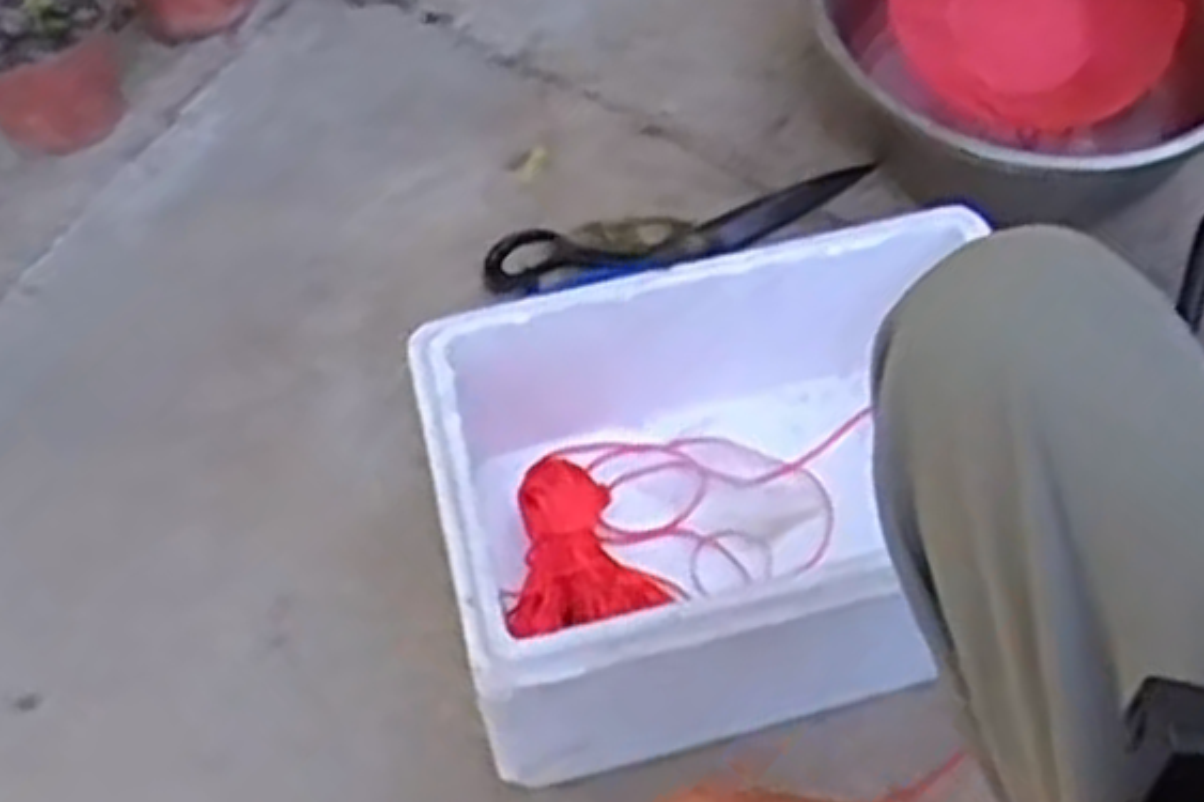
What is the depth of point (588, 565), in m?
0.878
